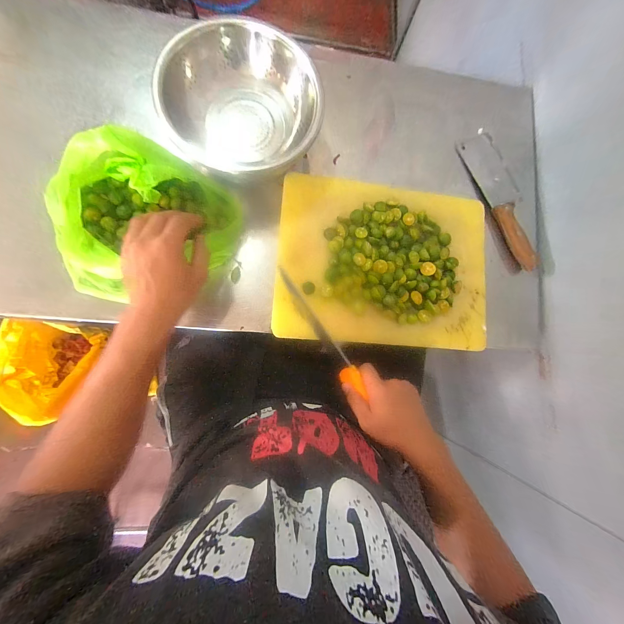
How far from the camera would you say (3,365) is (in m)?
0.743

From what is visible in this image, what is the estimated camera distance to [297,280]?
0.467 meters

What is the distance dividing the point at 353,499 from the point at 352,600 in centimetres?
6.5

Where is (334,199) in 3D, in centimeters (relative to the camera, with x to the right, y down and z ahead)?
(4.1, -20.6, 48.7)

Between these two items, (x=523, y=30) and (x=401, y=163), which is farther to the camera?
(x=523, y=30)

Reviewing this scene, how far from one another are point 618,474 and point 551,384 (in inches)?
6.19

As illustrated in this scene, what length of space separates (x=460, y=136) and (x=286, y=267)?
0.453 m

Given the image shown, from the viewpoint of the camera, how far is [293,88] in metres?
0.422

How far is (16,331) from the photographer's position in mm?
745

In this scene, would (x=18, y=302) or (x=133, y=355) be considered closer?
(x=133, y=355)

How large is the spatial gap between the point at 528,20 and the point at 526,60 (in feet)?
0.248

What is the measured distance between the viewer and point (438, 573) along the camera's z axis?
0.677 ft

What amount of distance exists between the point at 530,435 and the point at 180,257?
76.5 centimetres

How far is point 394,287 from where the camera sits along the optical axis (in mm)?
469

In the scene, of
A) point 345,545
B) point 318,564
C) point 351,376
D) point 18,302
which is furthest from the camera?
point 18,302

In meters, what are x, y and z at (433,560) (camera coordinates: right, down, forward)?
(0.100, 0.204, 0.218)

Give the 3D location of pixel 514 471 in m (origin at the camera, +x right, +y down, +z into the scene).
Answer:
(0.475, 0.374, 0.623)

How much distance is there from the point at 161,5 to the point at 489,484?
1766 mm

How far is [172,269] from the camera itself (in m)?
0.317

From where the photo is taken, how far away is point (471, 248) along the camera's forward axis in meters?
0.509

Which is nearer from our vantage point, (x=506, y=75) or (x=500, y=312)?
(x=500, y=312)

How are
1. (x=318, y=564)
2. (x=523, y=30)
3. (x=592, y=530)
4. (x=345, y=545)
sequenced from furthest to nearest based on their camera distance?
(x=523, y=30)
(x=592, y=530)
(x=345, y=545)
(x=318, y=564)

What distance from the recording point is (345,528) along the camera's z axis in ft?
0.735
